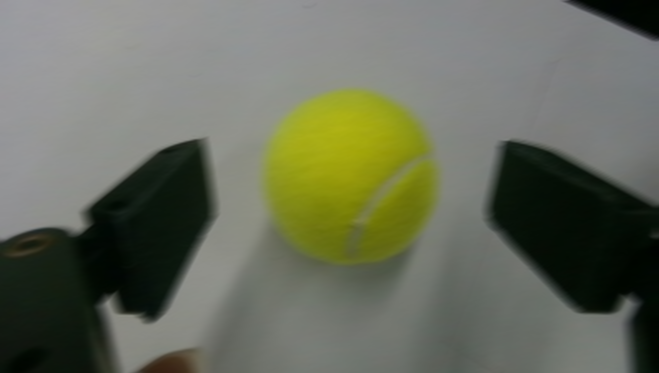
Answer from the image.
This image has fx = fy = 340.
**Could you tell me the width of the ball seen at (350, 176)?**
59 mm.

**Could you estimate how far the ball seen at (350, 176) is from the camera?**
101 mm.

